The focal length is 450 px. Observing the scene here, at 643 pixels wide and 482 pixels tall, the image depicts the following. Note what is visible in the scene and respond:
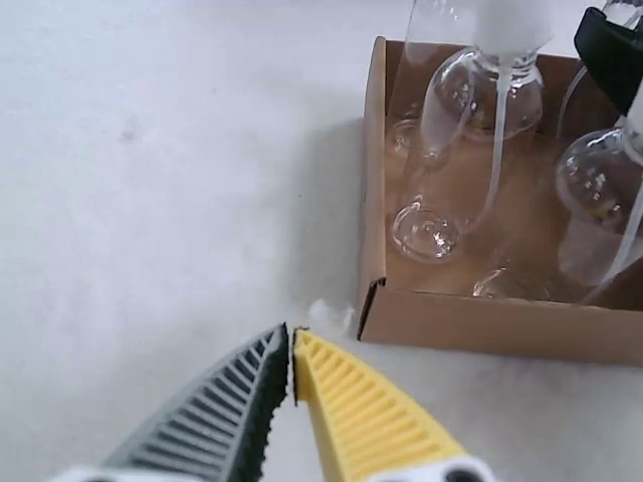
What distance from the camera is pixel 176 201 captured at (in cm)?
29.2

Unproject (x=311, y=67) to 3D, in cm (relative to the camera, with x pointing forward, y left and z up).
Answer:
(36.9, 1.0, 14.1)

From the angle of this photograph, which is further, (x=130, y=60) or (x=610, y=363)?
(x=130, y=60)

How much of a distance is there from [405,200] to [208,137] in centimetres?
14.6

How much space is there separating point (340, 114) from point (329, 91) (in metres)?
0.027

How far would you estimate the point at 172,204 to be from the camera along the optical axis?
0.954ft

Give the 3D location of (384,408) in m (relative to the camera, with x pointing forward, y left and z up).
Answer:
(0.101, -0.013, -0.037)

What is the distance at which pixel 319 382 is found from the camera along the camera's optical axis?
111 millimetres

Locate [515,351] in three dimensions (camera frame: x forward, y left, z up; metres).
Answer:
(0.245, -0.103, -0.059)

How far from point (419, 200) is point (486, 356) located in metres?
0.108

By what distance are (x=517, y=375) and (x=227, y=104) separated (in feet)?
0.877

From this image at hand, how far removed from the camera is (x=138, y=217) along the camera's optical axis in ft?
0.932

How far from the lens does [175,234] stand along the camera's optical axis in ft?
0.916

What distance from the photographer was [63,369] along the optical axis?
23.4cm

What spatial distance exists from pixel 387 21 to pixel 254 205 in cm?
22.8

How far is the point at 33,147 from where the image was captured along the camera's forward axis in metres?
0.313

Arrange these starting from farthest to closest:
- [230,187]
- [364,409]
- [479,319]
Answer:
1. [230,187]
2. [479,319]
3. [364,409]

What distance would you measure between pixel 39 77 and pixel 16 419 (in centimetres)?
26.4

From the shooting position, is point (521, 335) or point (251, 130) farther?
point (251, 130)

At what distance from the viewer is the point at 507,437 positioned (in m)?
0.227

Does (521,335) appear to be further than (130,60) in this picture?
No

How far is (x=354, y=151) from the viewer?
1.056 ft

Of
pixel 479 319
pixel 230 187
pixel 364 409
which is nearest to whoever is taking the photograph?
pixel 364 409
